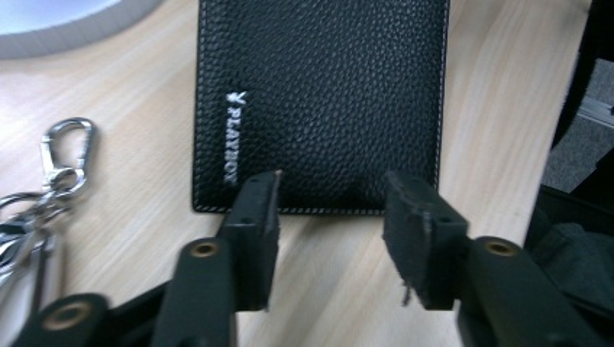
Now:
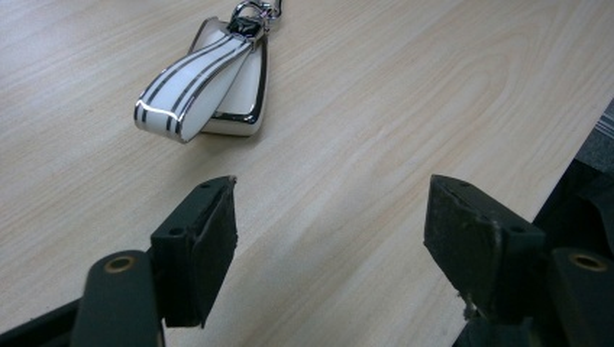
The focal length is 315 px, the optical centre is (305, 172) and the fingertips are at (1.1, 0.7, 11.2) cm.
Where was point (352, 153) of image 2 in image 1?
out of view
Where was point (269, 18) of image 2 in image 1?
[63, 194]
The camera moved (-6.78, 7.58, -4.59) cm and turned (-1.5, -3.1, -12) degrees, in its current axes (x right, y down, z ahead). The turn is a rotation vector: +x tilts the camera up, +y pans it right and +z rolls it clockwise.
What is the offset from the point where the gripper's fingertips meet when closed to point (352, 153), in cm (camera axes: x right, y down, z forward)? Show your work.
Same point in image 1: out of view, so can't triangulate
Estimated depth: about 15.1 cm
Right of the camera = (x - centre x) * depth / focal length = (352 - 305) * 15.1 / 315 = 2.3 cm
Down from the camera = (y - centre y) * depth / focal length = (153 - 172) * 15.1 / 315 = -0.9 cm
From the fingertips = (right, down, depth) - fingertips = (2.3, -0.9, 15.1) - (1.1, 0.7, 11.2) = (1.2, -1.6, 3.9) cm
Between the fingers? no
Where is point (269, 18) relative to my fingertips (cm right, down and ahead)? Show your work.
Same point in image 1: (63, 194)
Lens distortion: small
Corrected for the turn = (63, 194) rotated by (1.5, 3.1, 12) degrees = (90, 138)
Disparity in x = 90 - 269 = -179 px
Pixels from centre = 90 - 305 = -215 px
Depth = (focal length * move right - pixels from centre * move ahead) / disparity = (315 * (-6.78) - (-215) * (-4.59)) / (-179) = (-2135.7 - 986.85) / (-179) = -3122.55 / (-179) = 17.4 cm
Right of the camera = (x - centre x) * depth / focal length = (269 - 305) * 17.4 / 315 = -2.0 cm
Down from the camera = (y - centre y) * depth / focal length = (18 - 172) * 17.4 / 315 = -8.5 cm
From the fingertips = (right, down, depth) - fingertips = (-2.0, -8.5, 17.4) - (1.1, 0.7, 11.2) = (-3.1, -9.2, 6.2) cm
Between the fingers? no
